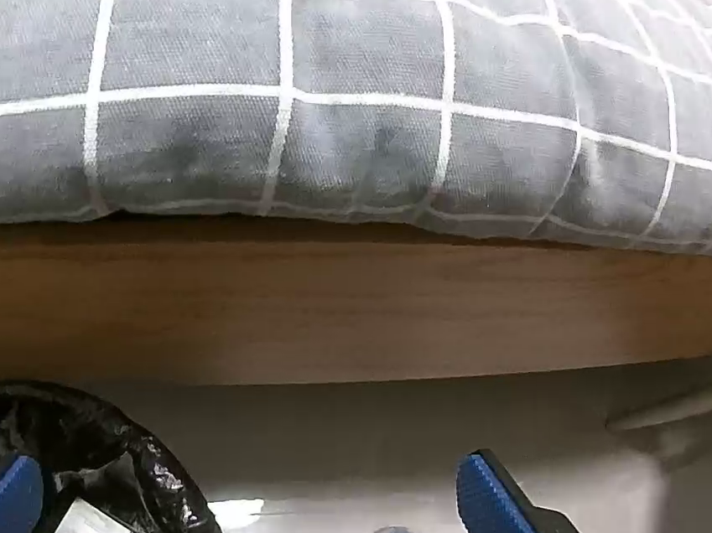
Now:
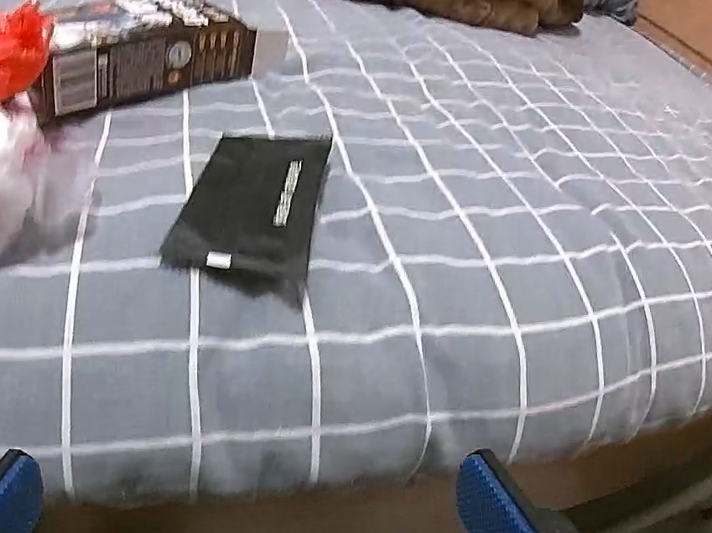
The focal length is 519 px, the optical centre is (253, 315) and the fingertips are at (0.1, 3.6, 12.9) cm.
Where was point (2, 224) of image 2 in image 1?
out of view
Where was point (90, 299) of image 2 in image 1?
out of view
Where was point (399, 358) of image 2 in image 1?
[542, 47]
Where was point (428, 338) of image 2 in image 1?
[571, 40]
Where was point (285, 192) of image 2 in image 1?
out of view
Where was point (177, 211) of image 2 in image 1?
out of view
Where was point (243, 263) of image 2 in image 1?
out of view
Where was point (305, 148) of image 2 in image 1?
out of view
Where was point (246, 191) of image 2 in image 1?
out of view
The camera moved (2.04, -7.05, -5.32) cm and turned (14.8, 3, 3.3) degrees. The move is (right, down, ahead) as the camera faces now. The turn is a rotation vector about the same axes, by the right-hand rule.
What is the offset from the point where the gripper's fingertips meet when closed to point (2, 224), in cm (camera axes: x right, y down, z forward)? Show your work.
Same point in image 1: out of view, so can't triangulate
Depth by eye ≈ 18.6 cm
Right of the camera ≈ -10.0 cm
Down from the camera ≈ -3.6 cm
From the fingertips = (right, down, depth) − fingertips = (-10.0, -3.6, 18.6) − (0.1, 3.6, 12.9) = (-10.1, -7.2, 5.7) cm
Would the fingertips close on that exact spot? no
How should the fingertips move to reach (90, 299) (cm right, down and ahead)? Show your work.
Same point in image 1: out of view, so can't triangulate
Depth by eye ≈ 19.6 cm
Right of the camera ≈ -6.4 cm
Down from the camera ≈ -0.6 cm
From the fingertips = (right, down, depth) − fingertips = (-6.4, -0.6, 19.6) − (0.1, 3.6, 12.9) = (-6.5, -4.2, 6.7) cm
Would the fingertips close on that exact spot? no
